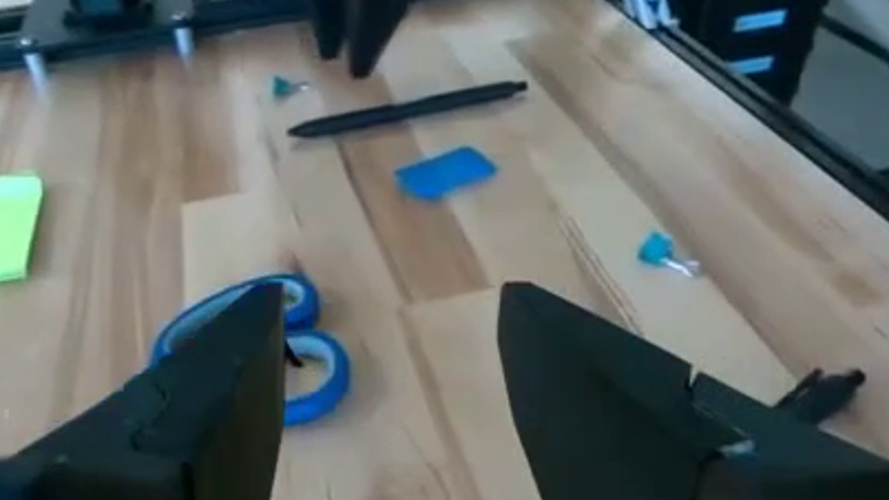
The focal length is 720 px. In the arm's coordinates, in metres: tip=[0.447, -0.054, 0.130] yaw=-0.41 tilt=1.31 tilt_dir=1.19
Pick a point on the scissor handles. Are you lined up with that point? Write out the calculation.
Scissor handles: pixel (335, 375)
Going straight down, the gripper lands: below the picture
Offset right in the picture ≈ -0.026 m
Offset up in the picture ≈ 0.102 m
Picture right, in the arm's axes = (cos(yaw), sin(yaw)) = (cos(-0.41), sin(-0.41)) = (0.917, -0.399)
Picture up, in the arm's axes = (-sin(yaw), cos(yaw)) = (0.399, 0.917)
Move = offset right × picture right + offset up × picture up = -0.026 × (0.917, -0.399) + 0.102 × (0.399, 0.917) = (0.017, 0.104) m
New position = tip + move = (0.447, -0.054) + (0.017, 0.104) = (0.464, 0.050) m
Distance to move = √(0.017² + 0.104²) = 0.105 m
Lined up (within 0.02 m)? 0.105 ≥ 0.02, so no
